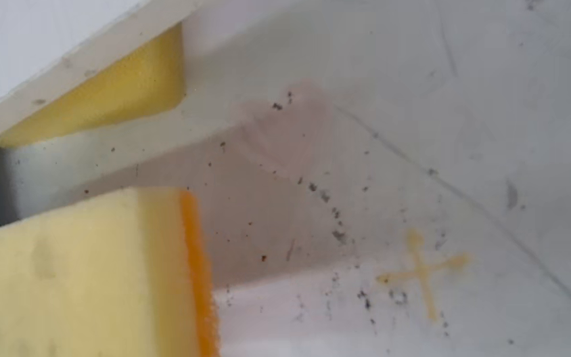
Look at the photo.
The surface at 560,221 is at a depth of 154 mm.
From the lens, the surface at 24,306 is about 106 mm away.
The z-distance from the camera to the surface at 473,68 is 165 mm.
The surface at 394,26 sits 172 mm from the camera.
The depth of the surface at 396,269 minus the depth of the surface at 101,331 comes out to 73 mm.
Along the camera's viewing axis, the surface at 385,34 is 173 mm out.
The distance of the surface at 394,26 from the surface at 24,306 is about 145 mm.
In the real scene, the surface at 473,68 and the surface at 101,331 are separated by 136 mm, point to point.
